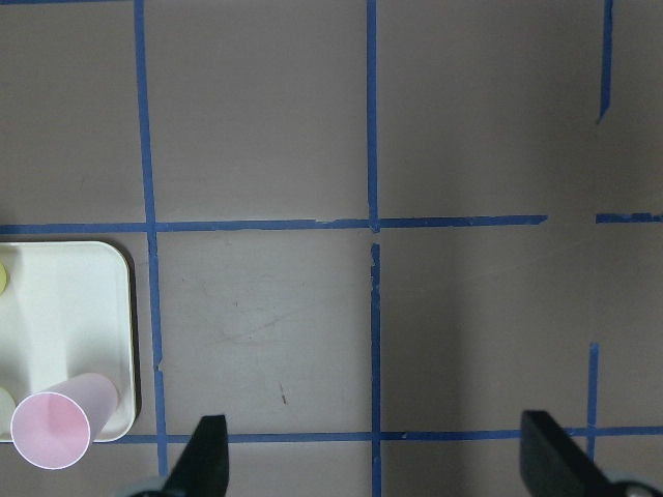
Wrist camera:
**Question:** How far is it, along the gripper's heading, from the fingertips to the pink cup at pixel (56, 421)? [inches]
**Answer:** 11.5 inches

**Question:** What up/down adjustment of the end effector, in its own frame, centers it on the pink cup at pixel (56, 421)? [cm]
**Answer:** 14.5 centimeters down

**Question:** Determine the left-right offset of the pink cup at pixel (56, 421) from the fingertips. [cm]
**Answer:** 28.7 centimeters left

